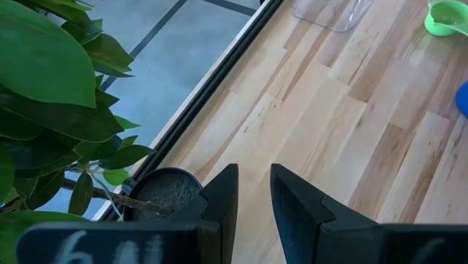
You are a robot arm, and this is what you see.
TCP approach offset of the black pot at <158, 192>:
205 mm
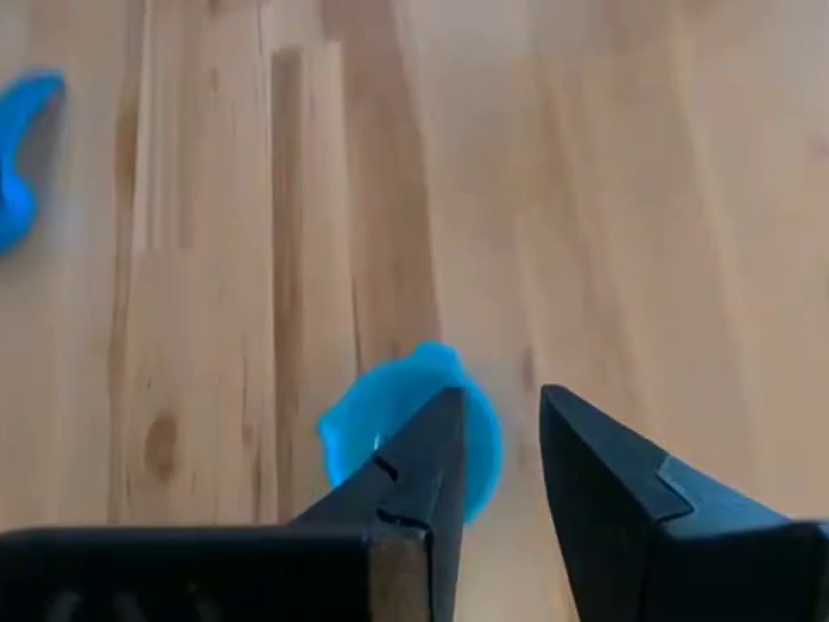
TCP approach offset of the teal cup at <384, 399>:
119 mm
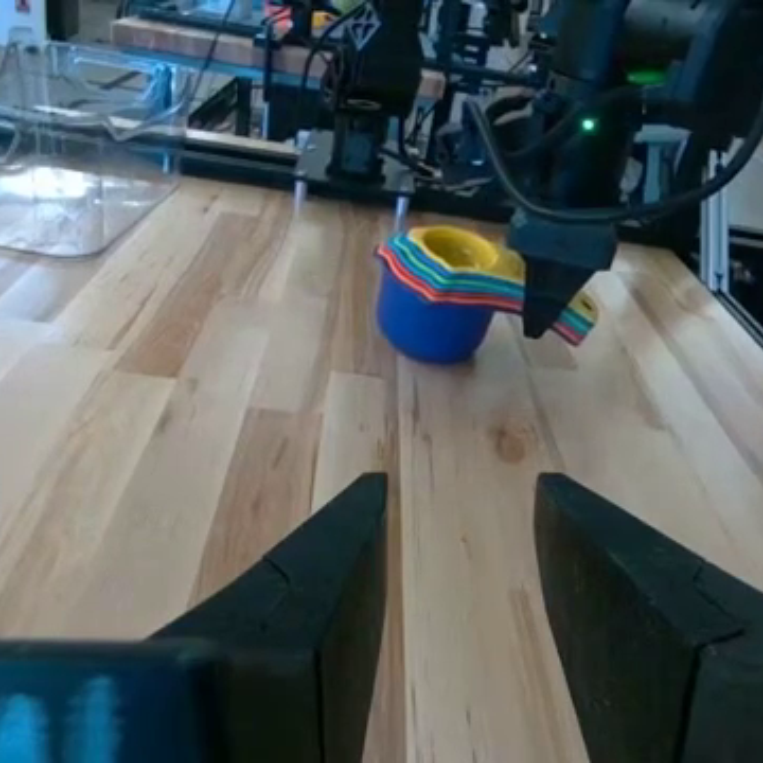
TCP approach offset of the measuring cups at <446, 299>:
326 mm
